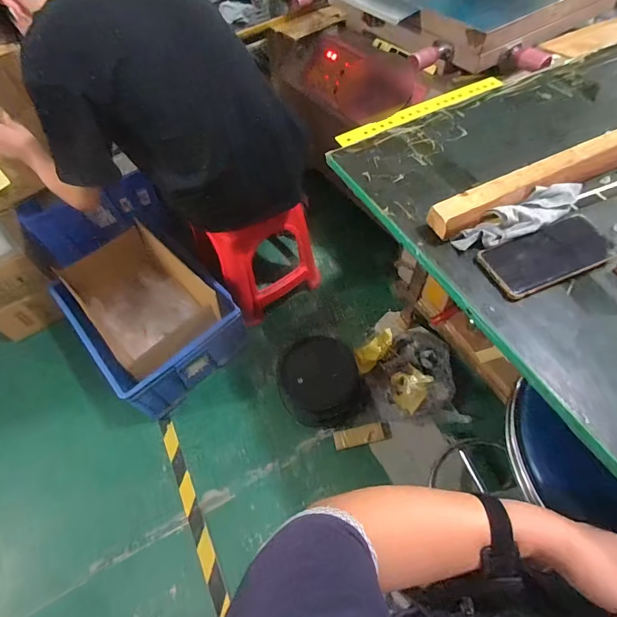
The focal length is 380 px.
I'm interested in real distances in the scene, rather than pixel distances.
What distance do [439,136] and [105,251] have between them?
3.788 ft

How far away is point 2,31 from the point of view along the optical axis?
2.448 feet

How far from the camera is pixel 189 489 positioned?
1079mm

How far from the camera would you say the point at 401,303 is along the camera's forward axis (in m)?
1.332

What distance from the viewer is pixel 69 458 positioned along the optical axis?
3.835 ft

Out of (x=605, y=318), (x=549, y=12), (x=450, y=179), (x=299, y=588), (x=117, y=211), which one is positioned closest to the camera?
(x=299, y=588)

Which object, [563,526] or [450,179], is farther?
[450,179]

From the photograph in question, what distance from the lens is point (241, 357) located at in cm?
126.4

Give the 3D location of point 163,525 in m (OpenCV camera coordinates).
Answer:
(-0.385, 0.561, 1.028)

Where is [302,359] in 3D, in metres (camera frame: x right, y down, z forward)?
(-0.023, 0.142, 1.127)

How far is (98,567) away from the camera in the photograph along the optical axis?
3.277 feet

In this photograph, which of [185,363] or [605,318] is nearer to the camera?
[605,318]

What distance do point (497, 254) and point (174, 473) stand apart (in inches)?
39.90

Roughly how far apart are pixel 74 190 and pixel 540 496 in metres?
1.022

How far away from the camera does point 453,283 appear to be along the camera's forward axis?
1.618 feet

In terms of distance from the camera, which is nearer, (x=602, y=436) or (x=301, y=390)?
(x=602, y=436)

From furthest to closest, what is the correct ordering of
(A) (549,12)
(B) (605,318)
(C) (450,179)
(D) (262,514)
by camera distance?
(D) (262,514)
(A) (549,12)
(C) (450,179)
(B) (605,318)

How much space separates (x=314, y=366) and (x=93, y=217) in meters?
0.873

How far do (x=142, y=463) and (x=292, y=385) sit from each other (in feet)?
1.606

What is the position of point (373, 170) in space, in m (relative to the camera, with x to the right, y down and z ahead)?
(0.104, -0.229, 0.605)

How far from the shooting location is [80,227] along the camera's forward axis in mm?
1211

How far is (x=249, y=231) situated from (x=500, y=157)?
651mm

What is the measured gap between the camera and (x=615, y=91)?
0.706 metres
